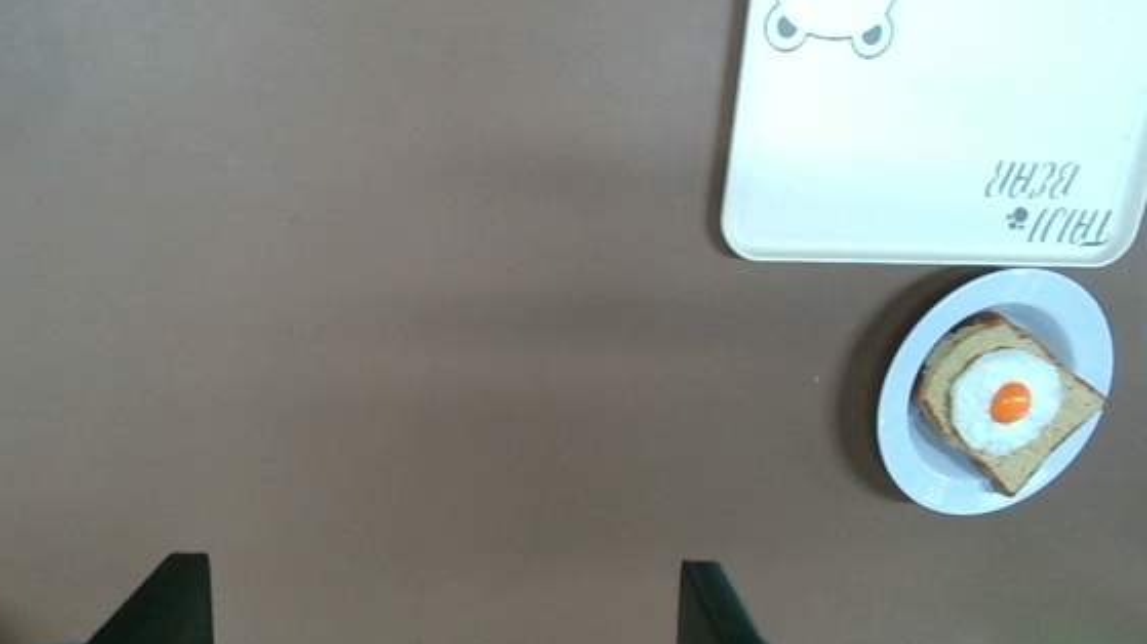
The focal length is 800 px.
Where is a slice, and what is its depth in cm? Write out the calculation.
Position in the image: (975, 353)
Opposite edges: (953, 445), (1047, 347)
Apparent size = sqrt((1047 - 953)^2 + (445 - 347)^2) = 136 px
Actual size: about 10.9 cm
Depth = focal length * actual size / apparent size = 800 * 10.9 / 136 = 64.1 cm
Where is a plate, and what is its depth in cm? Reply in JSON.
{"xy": [1045, 302], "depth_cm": 64.1}
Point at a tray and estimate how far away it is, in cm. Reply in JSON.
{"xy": [944, 81], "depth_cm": 60.5}
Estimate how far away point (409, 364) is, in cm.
59.1
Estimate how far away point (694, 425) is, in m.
0.648
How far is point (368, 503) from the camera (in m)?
0.614
